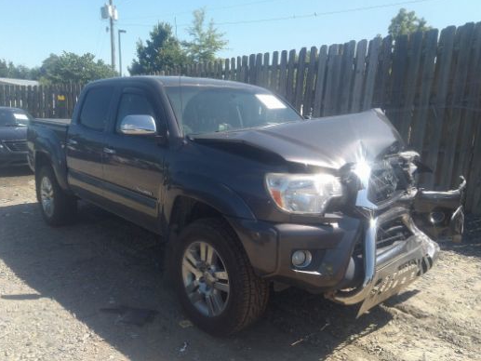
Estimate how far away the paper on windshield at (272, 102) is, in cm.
469.1
